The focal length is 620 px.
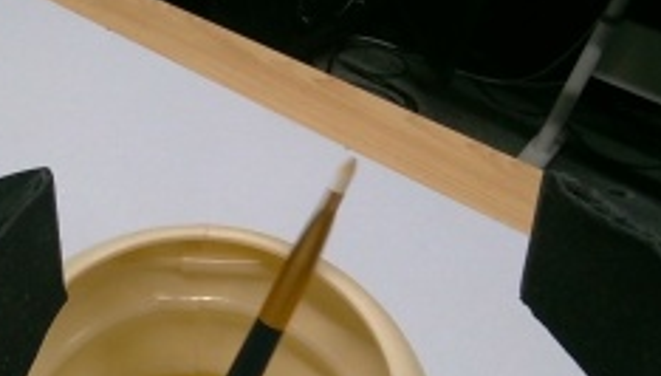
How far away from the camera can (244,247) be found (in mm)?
162

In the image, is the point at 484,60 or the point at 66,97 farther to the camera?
the point at 484,60

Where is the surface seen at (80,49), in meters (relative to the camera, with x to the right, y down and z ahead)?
(-0.168, -0.093, 0.393)

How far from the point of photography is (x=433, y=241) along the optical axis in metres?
0.317

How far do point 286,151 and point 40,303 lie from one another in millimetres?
272

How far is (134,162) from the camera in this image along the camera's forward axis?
1.045 feet

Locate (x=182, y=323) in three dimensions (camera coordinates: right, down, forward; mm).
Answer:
(-43, 39, 172)

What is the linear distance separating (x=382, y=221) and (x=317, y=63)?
151.9 cm

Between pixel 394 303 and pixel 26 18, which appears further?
pixel 26 18

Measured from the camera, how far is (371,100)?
1.485 ft

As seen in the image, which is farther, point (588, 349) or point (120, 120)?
point (120, 120)

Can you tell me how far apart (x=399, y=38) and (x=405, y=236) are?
166.7cm

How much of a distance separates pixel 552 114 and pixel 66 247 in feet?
4.816

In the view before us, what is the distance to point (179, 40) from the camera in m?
0.464

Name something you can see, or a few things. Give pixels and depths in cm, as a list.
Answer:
- brush (264, 337): 14.4 cm

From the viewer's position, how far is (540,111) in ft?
6.027

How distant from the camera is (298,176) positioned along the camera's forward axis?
1.105 feet

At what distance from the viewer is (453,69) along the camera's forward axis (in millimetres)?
1767
